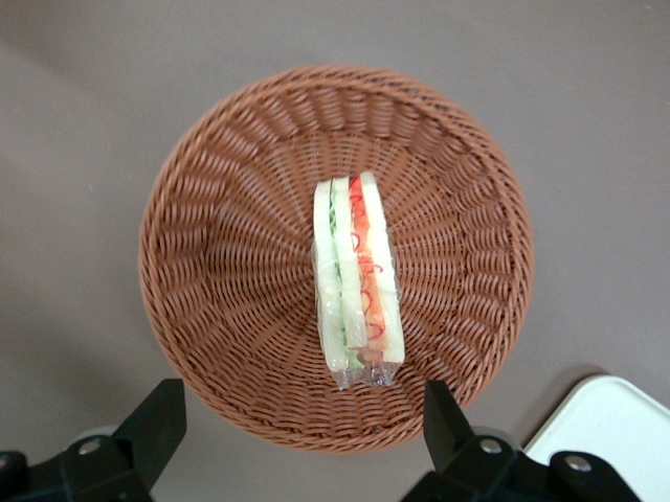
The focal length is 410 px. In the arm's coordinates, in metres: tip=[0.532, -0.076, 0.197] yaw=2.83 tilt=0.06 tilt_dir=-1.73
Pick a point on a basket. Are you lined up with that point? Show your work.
Basket: pixel (226, 274)
Where the gripper would land: (317, 331)
Error right in the picture ≈ -0.083 m
Error up in the picture ≈ 0.019 m
Picture right, in the arm's axes = (cos(yaw), sin(yaw)) = (cos(2.83), sin(2.83)) = (-0.952, 0.307)
Picture up, in the arm's axes = (-sin(yaw), cos(yaw)) = (-0.307, -0.952)
Move = error right · picture right + error up · picture up = -0.083 · (-0.952, 0.307) + 0.019 · (-0.307, -0.952) = (0.073, -0.044) m
Target = tip + move = (0.532, -0.076) + (0.073, -0.044) = (0.605, -0.120) m
Length of the move = √(0.073² + (-0.044)²) = 0.085 m
Lined up (within 0.02 m)? 0.085 ≥ 0.02, so no
